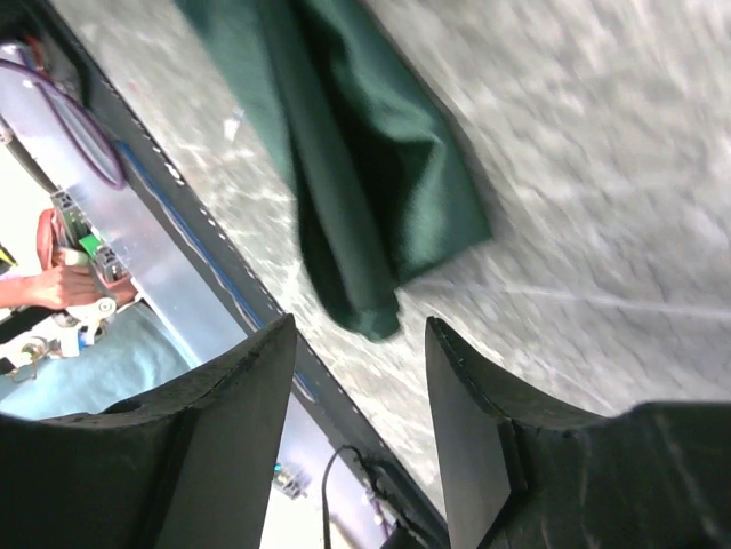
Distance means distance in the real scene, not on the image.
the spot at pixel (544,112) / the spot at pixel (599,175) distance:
0.9 inches
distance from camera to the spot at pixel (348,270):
6.4 inches
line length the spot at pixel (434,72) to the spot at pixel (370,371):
8.5 inches
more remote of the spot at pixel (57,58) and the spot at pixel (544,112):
The spot at pixel (57,58)
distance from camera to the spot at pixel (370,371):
12.4 inches
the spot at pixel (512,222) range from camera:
6.2 inches
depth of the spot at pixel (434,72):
5.8 inches
